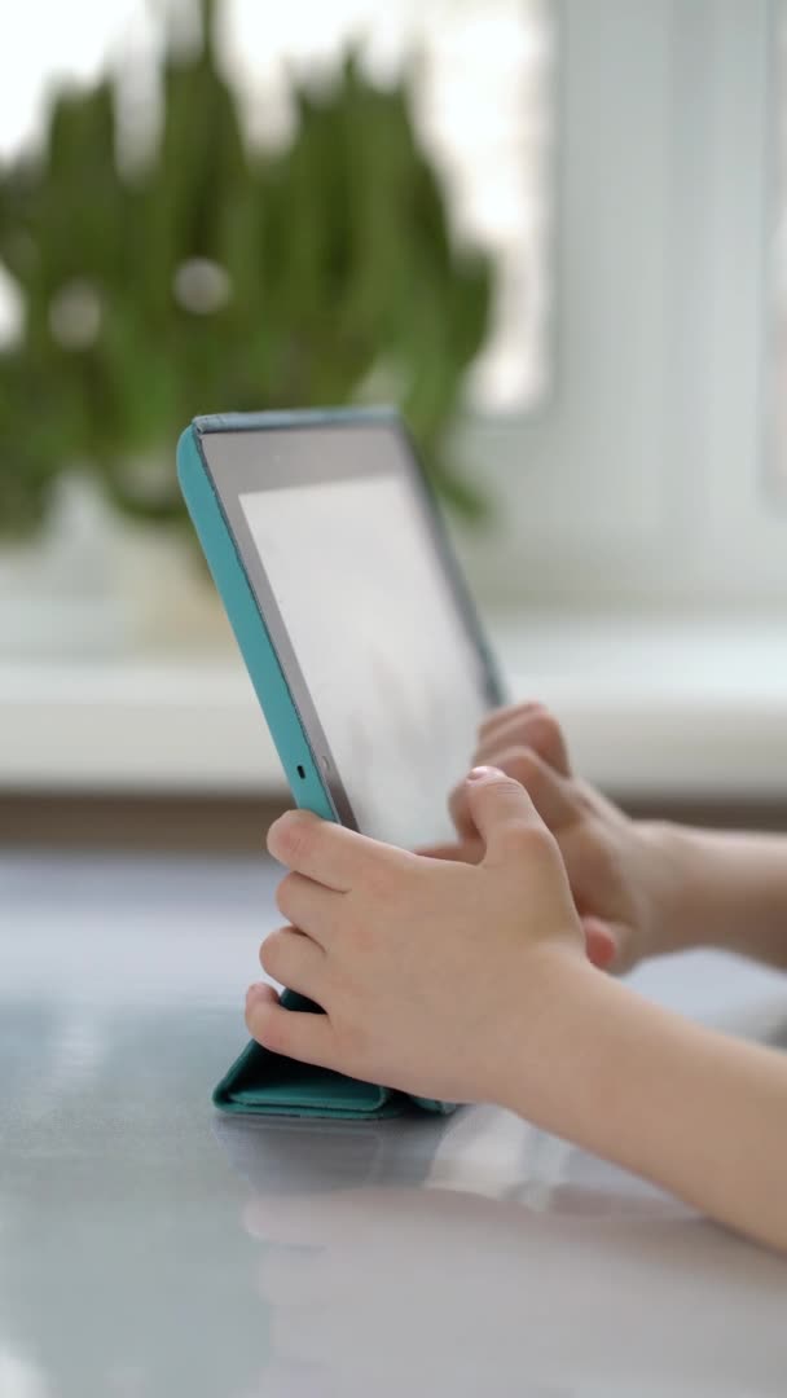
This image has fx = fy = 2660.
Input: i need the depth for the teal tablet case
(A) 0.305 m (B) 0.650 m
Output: B
